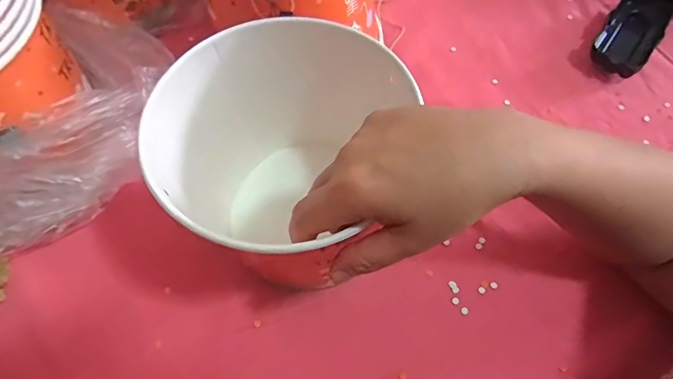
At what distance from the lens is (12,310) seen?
1.224 feet

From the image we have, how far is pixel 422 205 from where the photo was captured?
22.1cm

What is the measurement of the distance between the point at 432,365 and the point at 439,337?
0.020 m

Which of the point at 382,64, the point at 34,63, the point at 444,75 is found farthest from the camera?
the point at 444,75

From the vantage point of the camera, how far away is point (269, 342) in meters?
0.354

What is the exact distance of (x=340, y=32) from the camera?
12.35 inches

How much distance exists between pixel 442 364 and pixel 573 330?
9.8 cm

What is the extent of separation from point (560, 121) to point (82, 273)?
0.430 meters

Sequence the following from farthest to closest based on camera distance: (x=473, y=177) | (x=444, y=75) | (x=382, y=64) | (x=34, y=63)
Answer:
(x=444, y=75) > (x=34, y=63) > (x=382, y=64) > (x=473, y=177)

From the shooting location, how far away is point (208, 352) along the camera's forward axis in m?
0.353

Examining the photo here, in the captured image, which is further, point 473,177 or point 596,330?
point 596,330

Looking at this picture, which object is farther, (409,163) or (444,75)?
(444,75)

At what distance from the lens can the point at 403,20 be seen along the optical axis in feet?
1.631

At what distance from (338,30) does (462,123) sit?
12.6cm

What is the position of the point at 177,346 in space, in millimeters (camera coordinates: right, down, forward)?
(-114, 115, 356)

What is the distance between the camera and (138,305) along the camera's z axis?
1.223 feet

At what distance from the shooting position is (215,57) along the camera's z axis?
32.4 centimetres

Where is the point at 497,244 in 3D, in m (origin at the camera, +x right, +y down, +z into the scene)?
(0.131, 0.044, 0.374)

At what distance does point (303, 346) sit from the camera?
35.1 cm

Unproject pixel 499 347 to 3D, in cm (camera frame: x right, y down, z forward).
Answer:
(12.1, 11.7, 33.9)

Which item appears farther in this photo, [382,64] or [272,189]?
[272,189]

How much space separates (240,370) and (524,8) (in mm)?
450

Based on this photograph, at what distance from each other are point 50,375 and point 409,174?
30.2cm
